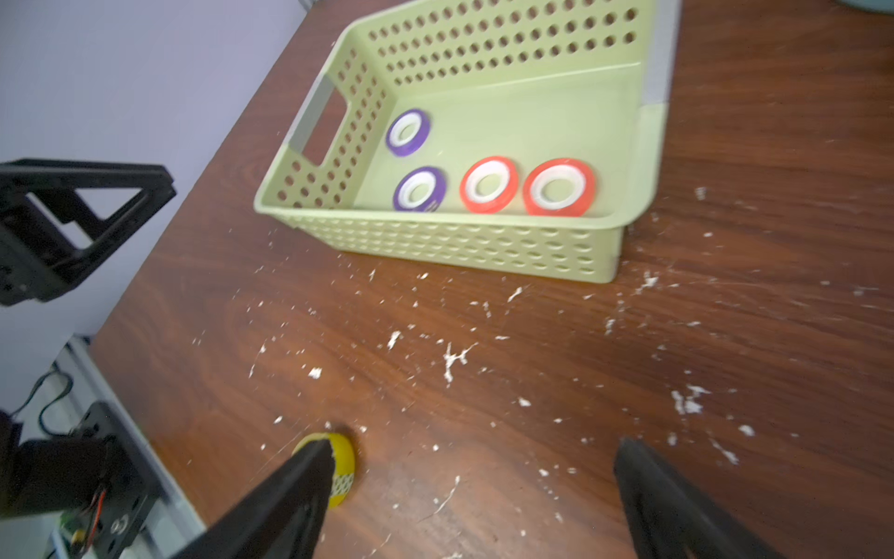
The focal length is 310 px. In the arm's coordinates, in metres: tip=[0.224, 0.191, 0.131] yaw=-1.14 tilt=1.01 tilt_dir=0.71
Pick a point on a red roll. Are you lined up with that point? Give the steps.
Red roll: pixel (560, 169)
Where the gripper would land if lowered straight down: (537, 460)
Offset right in the picture ≈ 0.044 m
Offset up in the picture ≈ 0.193 m
Picture right, in the arm's axes = (cos(yaw), sin(yaw)) = (cos(-1.14), sin(-1.14)) = (0.418, -0.909)
Picture up, in the arm's axes = (-sin(yaw), cos(yaw)) = (0.909, 0.418)
Move = offset right · picture right + offset up · picture up = 0.044 · (0.418, -0.909) + 0.193 · (0.909, 0.418) = (0.194, 0.041) m
Target = tip + move = (0.224, 0.191) + (0.194, 0.041) = (0.418, 0.232) m
Length of the move = √(0.194² + 0.041²) = 0.198 m
Lined up (within 0.02 m)? 0.198 ≥ 0.02, so no
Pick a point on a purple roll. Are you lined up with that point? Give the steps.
Purple roll: pixel (411, 125)
Where the gripper would land if lowered straight down: (537, 460)
Offset right in the picture ≈ -0.105 m
Offset up in the picture ≈ 0.318 m
Picture right, in the arm's axes = (cos(yaw), sin(yaw)) = (cos(-1.14), sin(-1.14)) = (0.418, -0.909)
Picture up, in the arm's axes = (-sin(yaw), cos(yaw)) = (0.909, 0.418)
Move = offset right · picture right + offset up · picture up = -0.105 · (0.418, -0.909) + 0.318 · (0.909, 0.418) = (0.245, 0.228) m
Target = tip + move = (0.224, 0.191) + (0.245, 0.228) = (0.469, 0.419) m
Length of the move = √(0.245² + 0.228²) = 0.335 m
Lined up (within 0.02 m)? 0.335 ≥ 0.02, so no
